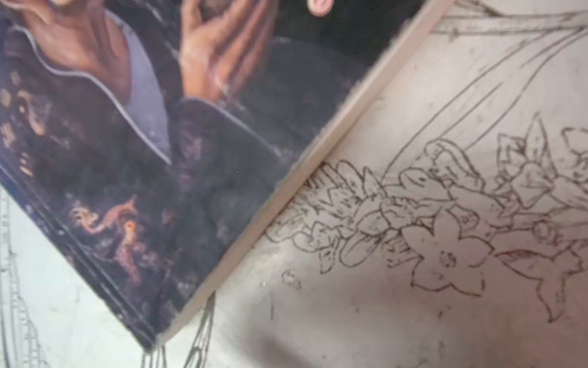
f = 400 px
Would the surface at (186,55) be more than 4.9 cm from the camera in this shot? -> yes
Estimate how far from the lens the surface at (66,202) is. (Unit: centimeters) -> 11.3
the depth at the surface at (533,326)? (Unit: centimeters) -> 8.9
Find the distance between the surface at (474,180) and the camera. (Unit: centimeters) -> 9.0
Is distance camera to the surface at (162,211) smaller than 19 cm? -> yes
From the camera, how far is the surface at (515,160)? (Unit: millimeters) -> 86
